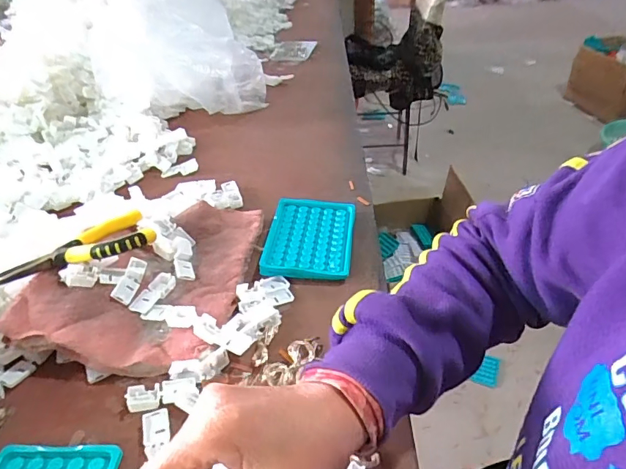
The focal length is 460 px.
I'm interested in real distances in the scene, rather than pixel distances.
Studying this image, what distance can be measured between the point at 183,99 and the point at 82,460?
631 mm

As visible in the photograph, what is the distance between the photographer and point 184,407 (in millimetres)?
379

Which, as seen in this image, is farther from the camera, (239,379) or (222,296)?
(222,296)

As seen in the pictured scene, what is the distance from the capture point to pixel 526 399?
42.21 inches

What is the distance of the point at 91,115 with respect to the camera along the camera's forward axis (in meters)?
0.806

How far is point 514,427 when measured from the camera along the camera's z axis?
1078 mm

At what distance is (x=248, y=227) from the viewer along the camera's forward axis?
1.843 ft

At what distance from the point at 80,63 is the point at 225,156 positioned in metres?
0.394

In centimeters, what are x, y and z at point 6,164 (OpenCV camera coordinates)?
(-47.2, -10.8, 70.4)

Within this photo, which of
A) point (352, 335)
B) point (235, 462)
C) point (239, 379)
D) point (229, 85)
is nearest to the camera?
point (235, 462)

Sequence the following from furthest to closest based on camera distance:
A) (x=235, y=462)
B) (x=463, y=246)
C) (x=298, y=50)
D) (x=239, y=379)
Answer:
(x=298, y=50) > (x=239, y=379) > (x=463, y=246) > (x=235, y=462)

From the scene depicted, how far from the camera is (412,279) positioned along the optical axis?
13.32 inches

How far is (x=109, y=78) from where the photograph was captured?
779 mm

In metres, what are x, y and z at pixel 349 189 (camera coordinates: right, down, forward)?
(0.051, -0.062, 0.639)

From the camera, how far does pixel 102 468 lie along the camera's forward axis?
1.109 ft

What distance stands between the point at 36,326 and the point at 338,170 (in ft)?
1.417

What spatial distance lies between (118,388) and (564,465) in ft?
1.124

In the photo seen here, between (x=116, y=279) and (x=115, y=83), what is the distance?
0.469 m

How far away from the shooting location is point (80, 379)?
0.413 metres

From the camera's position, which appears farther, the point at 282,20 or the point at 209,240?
the point at 282,20

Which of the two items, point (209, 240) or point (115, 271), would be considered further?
point (209, 240)

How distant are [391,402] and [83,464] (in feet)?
0.796

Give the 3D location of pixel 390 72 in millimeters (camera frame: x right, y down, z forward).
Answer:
(307, -644, 1838)
